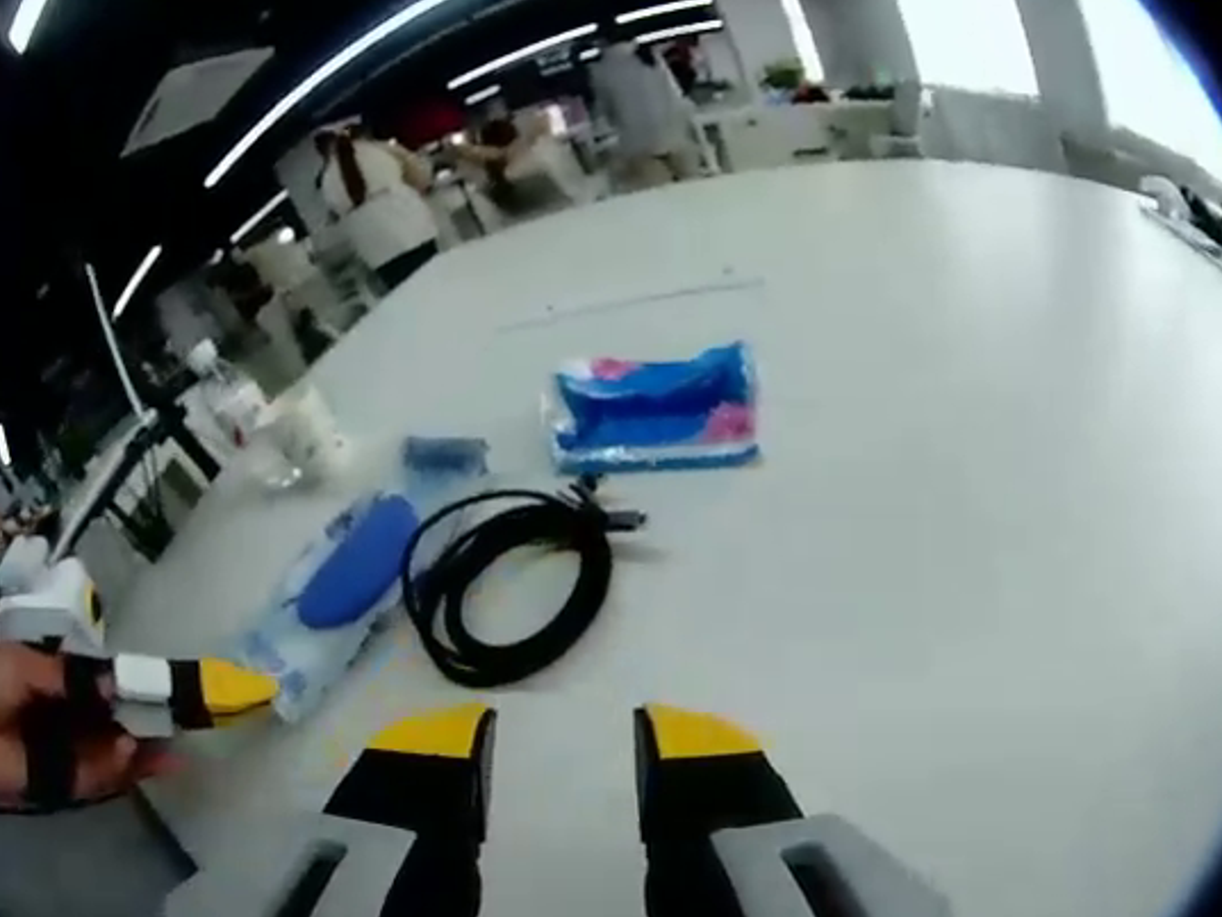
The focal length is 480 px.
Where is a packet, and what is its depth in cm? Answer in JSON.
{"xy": [340, 588], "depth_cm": 28.3}
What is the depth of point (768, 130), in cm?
209.7
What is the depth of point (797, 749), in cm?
13.8
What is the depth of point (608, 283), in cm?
50.9
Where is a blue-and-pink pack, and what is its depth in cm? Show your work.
Location: (656, 408)
Edge pixels: (550, 425), (753, 401)
Size in pixels = sqrt((753 - 550)^2 + (425 - 401)^2) = 204 px
True size ≈ 12.7 cm
Depth = focal length * true size / size in pixels = 480 * 12.7 / 204 = 29.9 cm
